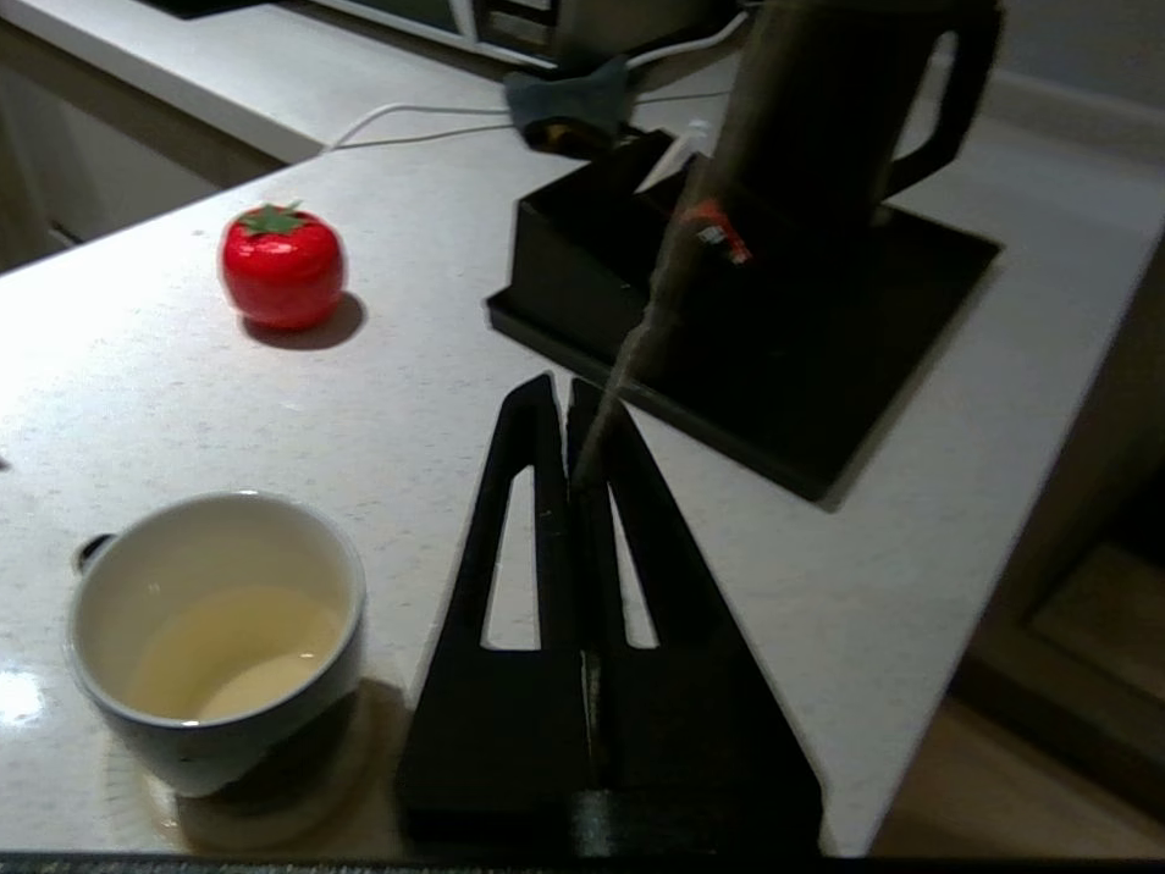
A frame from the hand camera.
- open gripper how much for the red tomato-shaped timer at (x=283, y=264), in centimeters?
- Best guess: 7 centimeters.
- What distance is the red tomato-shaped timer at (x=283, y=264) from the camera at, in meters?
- The camera is 0.47 meters from the red tomato-shaped timer at (x=283, y=264).
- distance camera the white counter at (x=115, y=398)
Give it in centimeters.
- The depth is 45 centimeters.
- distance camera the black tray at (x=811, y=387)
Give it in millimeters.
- It's 488 millimeters away.
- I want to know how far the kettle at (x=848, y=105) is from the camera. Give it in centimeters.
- The depth is 51 centimeters.
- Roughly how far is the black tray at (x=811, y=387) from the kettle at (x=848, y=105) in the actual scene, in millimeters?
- 187 millimeters or so.
